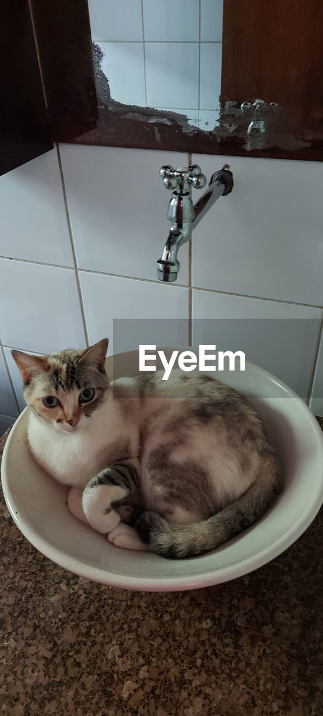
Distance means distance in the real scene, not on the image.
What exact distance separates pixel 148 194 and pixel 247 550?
2.00 ft

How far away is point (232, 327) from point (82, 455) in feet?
1.28

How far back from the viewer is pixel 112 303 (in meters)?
1.06

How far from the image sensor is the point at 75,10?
774mm

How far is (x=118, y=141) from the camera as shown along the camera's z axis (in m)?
0.85

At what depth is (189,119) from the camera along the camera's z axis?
2.57ft

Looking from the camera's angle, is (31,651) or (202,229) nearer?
(31,651)

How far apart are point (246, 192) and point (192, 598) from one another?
0.63 meters

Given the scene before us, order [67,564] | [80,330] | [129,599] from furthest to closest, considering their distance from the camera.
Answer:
[80,330]
[129,599]
[67,564]

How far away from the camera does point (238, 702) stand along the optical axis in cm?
58

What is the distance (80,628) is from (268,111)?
776 mm

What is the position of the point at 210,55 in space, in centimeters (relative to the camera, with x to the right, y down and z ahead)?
(7, -44, 73)

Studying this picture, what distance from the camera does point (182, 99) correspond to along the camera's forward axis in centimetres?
77

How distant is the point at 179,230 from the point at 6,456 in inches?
15.7

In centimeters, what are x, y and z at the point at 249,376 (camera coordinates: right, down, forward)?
(15, 3, 85)

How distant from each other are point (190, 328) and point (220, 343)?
69 mm

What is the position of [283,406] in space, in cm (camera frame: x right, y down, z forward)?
(19, 8, 79)

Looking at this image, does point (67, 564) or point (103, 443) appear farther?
point (103, 443)

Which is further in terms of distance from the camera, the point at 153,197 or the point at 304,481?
the point at 153,197

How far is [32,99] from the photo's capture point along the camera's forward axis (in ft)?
2.72

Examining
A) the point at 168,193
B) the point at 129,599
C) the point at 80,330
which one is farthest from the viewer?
the point at 80,330

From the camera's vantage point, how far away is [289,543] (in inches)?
22.1

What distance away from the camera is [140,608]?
2.23 feet
